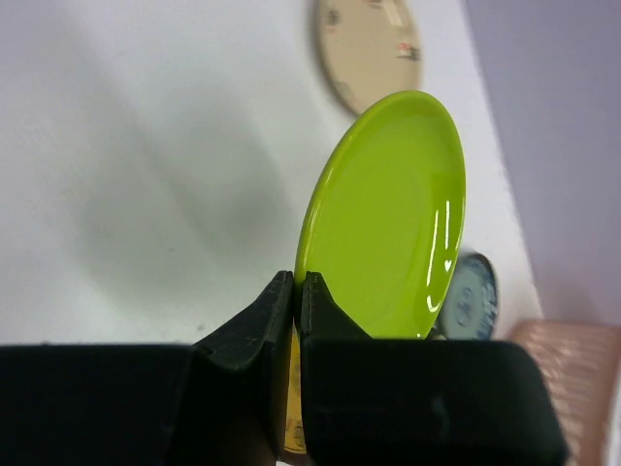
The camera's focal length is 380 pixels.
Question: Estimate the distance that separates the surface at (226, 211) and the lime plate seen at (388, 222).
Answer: approx. 142 mm

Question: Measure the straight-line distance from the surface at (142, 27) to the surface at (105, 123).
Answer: approx. 71 mm

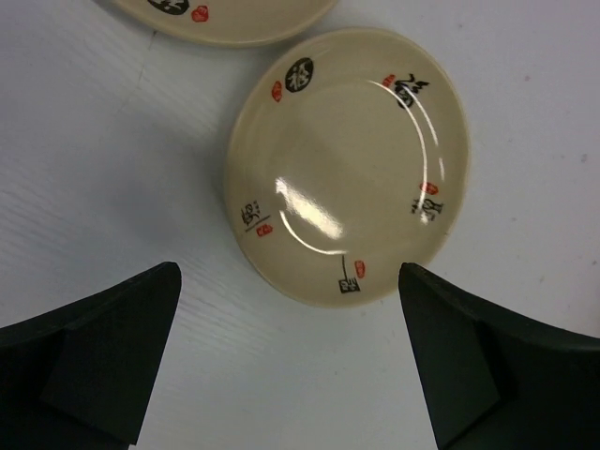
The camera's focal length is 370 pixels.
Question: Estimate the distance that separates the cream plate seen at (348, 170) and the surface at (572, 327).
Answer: approx. 295 mm

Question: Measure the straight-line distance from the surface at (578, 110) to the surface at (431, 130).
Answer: approx. 146 mm

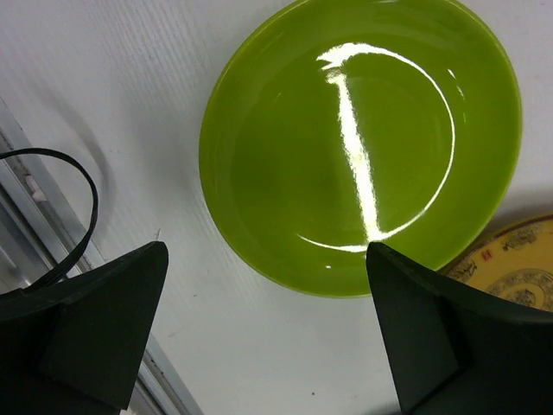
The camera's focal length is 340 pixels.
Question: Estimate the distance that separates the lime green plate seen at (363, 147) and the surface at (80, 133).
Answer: approx. 142 mm

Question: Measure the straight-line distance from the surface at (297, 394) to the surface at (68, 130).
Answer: approx. 226 mm

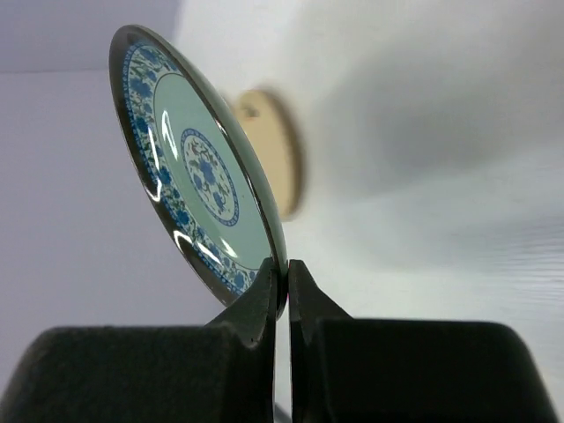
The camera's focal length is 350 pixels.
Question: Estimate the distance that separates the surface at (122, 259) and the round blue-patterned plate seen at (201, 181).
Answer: approx. 504 mm

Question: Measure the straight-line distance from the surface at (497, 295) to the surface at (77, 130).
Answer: approx. 686 mm

